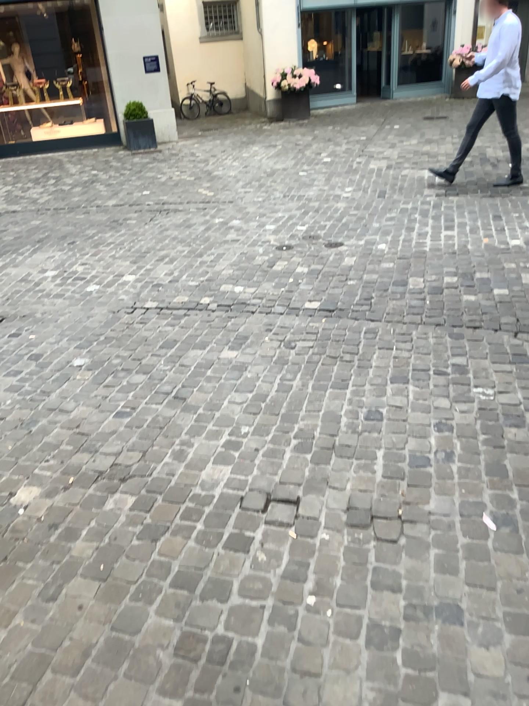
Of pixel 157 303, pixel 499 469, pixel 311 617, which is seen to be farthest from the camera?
pixel 157 303

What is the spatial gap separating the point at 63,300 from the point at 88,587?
9.57ft

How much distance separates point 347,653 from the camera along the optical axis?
1.64 m

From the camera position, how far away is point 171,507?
7.40 feet

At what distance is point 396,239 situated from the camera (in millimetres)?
4922

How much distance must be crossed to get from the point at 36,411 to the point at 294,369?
1365mm

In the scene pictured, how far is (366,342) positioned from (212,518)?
64.2 inches

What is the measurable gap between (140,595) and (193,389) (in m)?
1.34

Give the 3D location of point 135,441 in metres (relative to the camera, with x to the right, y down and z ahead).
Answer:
(-0.59, 0.44, 2.67)

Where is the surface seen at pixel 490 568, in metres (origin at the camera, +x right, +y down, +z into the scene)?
(0.74, 0.72, 1.89)

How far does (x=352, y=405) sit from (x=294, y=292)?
61.0 inches

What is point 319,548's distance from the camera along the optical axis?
2.02 m

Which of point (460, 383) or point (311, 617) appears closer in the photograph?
point (311, 617)

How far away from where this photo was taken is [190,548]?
2.06m

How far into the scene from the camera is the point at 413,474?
2328 mm

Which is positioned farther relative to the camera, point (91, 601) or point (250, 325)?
point (250, 325)

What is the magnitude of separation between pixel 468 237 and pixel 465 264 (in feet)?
1.88

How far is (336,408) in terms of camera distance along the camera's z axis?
2807mm

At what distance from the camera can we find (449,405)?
9.07 feet

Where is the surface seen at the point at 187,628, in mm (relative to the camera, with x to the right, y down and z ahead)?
(-227, 848, 1744)

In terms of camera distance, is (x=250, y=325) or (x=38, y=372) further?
(x=250, y=325)

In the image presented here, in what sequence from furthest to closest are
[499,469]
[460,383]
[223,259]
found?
[223,259]
[460,383]
[499,469]

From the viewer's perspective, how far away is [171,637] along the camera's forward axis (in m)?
1.72
